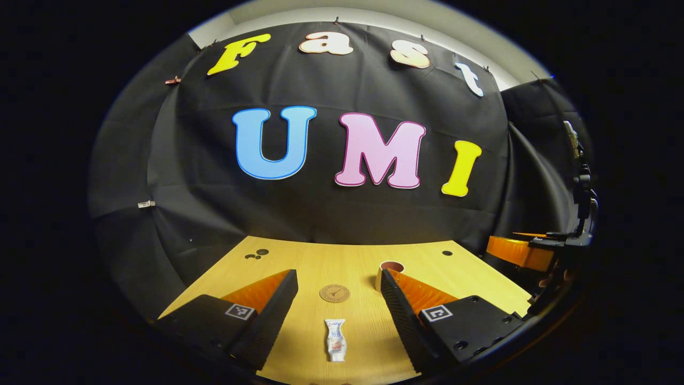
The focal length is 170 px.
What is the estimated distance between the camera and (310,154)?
59.5cm

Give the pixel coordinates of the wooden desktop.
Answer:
[299,262]

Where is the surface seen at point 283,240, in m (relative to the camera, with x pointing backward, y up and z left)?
(-0.738, -0.235, 0.271)

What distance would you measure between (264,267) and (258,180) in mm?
371

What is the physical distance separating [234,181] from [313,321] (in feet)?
2.051

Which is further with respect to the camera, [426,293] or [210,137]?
[210,137]

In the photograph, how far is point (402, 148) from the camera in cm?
61.8

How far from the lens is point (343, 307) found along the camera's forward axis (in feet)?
1.209

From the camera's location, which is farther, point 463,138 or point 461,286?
point 463,138

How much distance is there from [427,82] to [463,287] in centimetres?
91.3

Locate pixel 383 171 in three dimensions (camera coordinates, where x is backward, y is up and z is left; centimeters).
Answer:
(-63.8, 10.8, -16.1)

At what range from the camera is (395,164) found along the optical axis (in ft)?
2.088

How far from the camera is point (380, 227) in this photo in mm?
730

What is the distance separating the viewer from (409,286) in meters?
0.111

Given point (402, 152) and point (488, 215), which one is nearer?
point (402, 152)

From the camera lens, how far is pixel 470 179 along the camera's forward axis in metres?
0.667

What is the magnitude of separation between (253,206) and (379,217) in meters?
0.536

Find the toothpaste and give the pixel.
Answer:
(335,339)

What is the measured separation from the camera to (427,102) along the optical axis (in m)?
0.558

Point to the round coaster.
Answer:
(334, 293)
